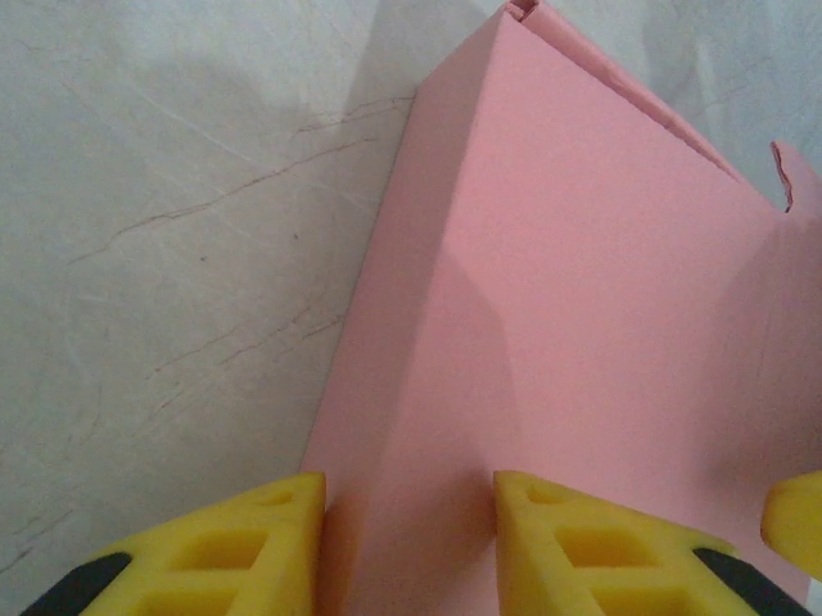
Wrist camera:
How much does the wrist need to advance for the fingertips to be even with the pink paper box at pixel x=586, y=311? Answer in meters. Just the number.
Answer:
0.029
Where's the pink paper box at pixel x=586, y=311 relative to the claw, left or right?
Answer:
right
